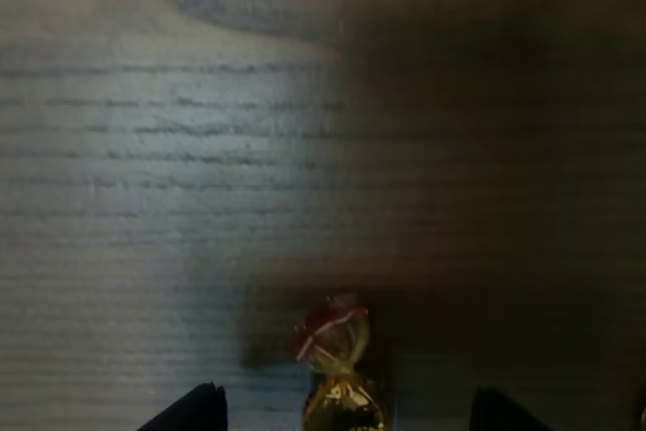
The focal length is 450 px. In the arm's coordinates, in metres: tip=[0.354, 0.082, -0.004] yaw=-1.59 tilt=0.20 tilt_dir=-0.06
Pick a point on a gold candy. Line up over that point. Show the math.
Gold candy: pixel (336, 409)
Spot straight below the gripper: (356, 388)
Error right in the picture ≈ -0.005 m
Error up in the picture ≈ -0.005 m
Picture right, in the arm's axes = (cos(yaw), sin(yaw)) = (cos(-1.59), sin(-1.59)) = (-0.019, -1.000)
Picture up, in the arm's axes = (-sin(yaw), cos(yaw)) = (1.000, -0.019)
Move = error right * picture right + error up * picture up = -0.005 * (-0.019, -1.000) + (-0.005) * (1.000, -0.019) = (-0.005, 0.005) m
Target = tip + move = (0.354, 0.082) + (-0.005, 0.005) = (0.349, 0.087) m
Length of the move = sqrt((-0.005)^2 + 0.005^2) = 0.007 m
Already lined up (within 0.02 m)? 0.007 < 0.02, so yes
